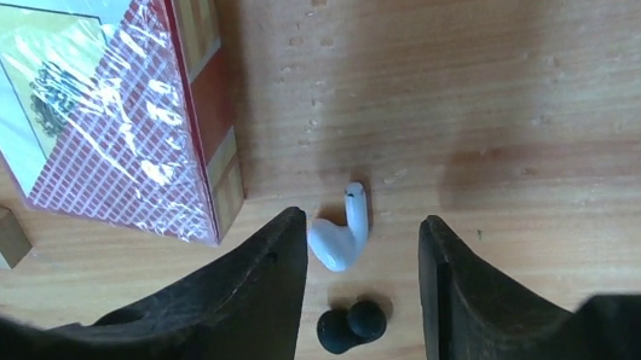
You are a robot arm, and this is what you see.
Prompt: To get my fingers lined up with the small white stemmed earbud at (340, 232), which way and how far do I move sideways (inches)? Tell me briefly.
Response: Something like 0.3 inches to the left.

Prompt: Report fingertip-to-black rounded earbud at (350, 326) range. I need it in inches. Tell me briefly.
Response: 2.5 inches from the fingertips.

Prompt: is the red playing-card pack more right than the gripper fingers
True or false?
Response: False

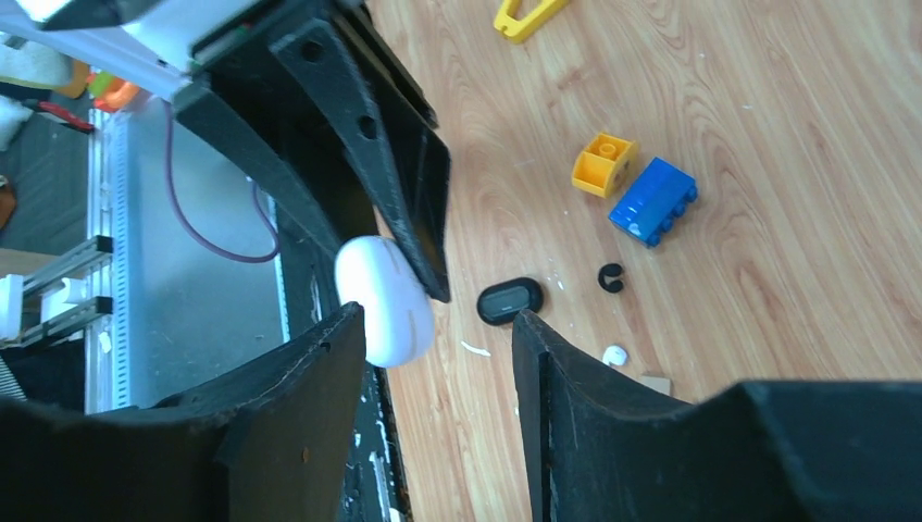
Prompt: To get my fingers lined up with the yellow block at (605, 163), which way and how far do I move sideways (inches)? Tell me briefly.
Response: Something like 5.1 inches to the right.

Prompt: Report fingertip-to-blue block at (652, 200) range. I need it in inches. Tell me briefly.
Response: 11.7 inches from the fingertips.

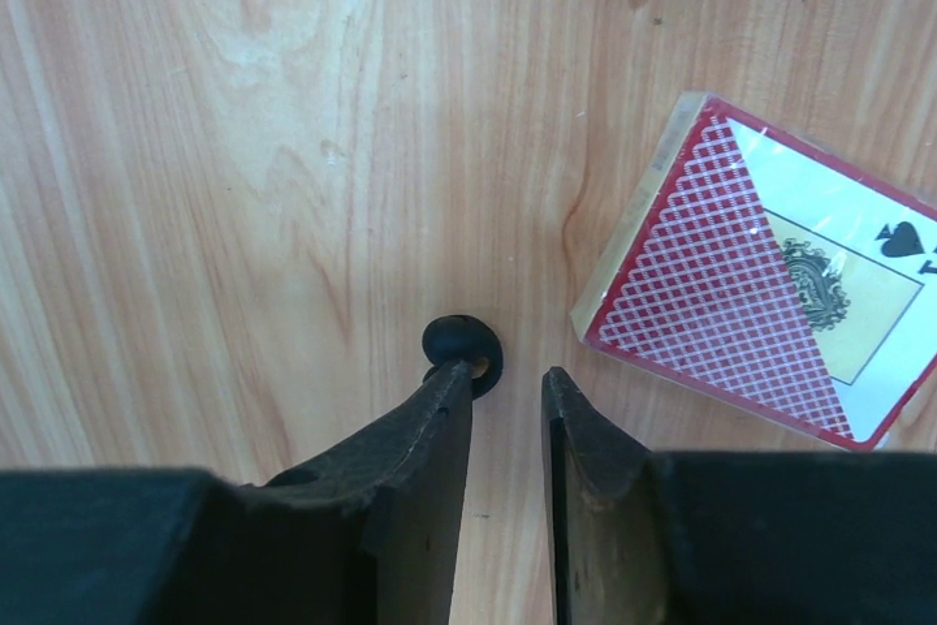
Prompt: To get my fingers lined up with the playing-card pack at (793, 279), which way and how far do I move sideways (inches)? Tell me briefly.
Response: Something like 2.8 inches to the right.

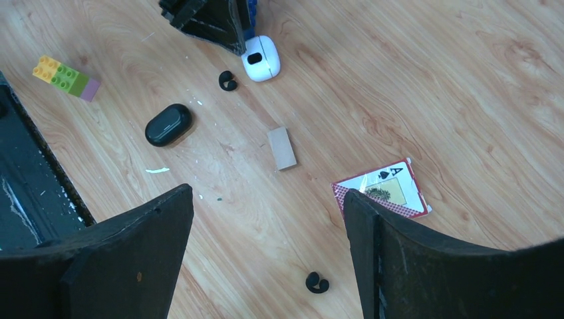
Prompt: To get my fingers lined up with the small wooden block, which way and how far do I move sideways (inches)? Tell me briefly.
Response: Something like 0.4 inches to the right.

